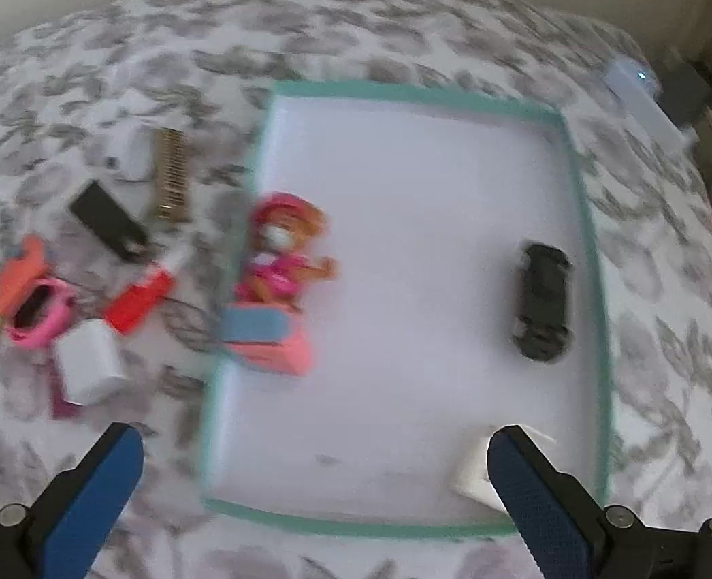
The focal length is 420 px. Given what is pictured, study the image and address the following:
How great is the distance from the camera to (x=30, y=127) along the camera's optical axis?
32.4 centimetres

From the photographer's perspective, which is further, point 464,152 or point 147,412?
point 464,152

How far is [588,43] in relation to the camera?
0.380 metres

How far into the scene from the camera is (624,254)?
0.281 m

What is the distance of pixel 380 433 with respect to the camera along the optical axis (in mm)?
231

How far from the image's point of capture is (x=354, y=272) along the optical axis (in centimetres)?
26.4

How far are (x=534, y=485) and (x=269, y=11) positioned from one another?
472mm

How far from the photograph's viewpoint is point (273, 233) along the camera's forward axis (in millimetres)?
236

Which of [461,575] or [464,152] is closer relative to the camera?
[461,575]

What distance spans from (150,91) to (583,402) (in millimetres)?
437

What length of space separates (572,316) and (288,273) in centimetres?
18.9

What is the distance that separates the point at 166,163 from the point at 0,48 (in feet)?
1.743

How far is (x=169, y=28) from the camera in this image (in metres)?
0.372

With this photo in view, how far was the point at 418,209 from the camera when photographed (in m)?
0.282

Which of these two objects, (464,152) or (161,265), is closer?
(161,265)

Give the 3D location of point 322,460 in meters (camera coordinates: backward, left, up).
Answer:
(-0.224, 0.018, -0.097)

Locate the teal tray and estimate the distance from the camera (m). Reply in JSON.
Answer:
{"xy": [593, 261], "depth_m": 0.250}

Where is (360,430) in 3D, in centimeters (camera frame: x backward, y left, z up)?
(-23.1, -0.4, -8.0)
